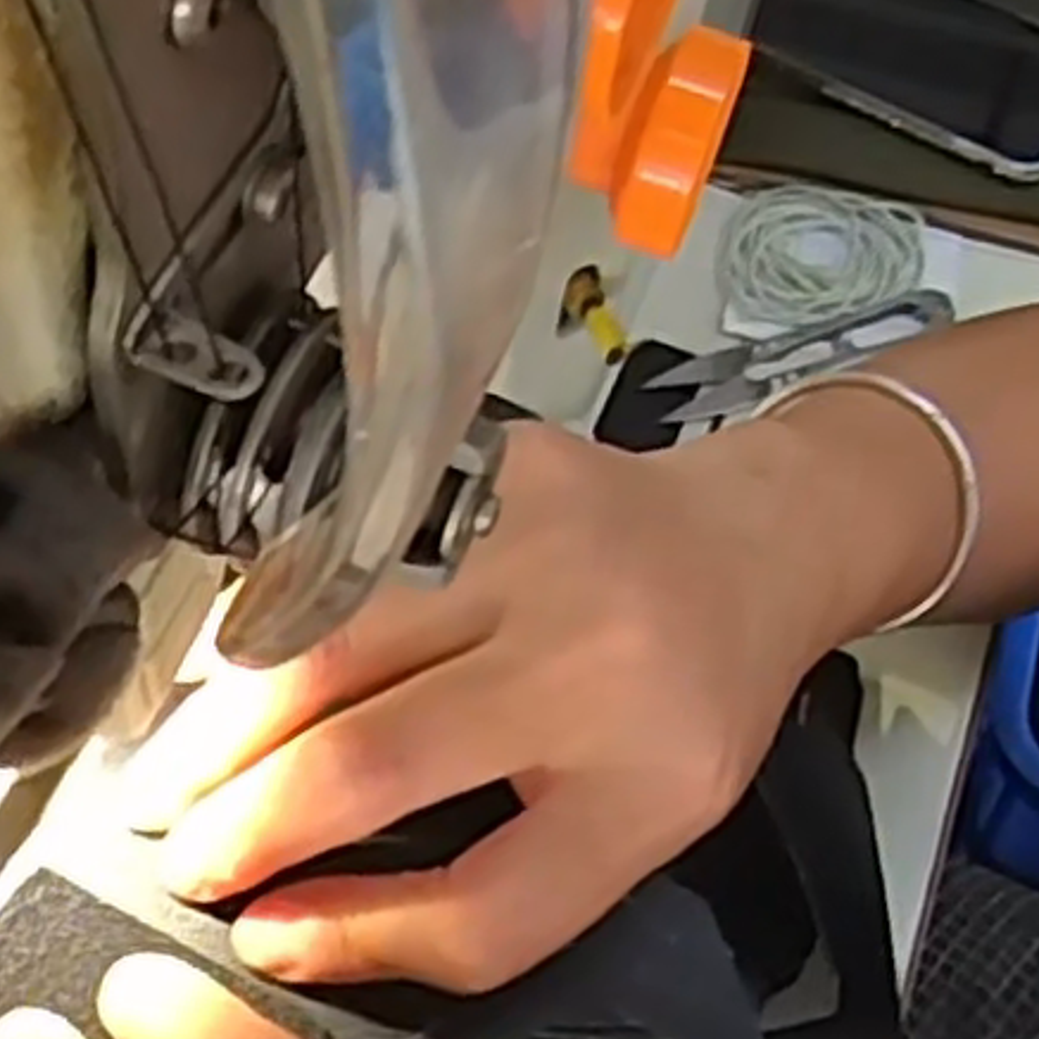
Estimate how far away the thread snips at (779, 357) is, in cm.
56.0
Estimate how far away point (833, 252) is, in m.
0.582
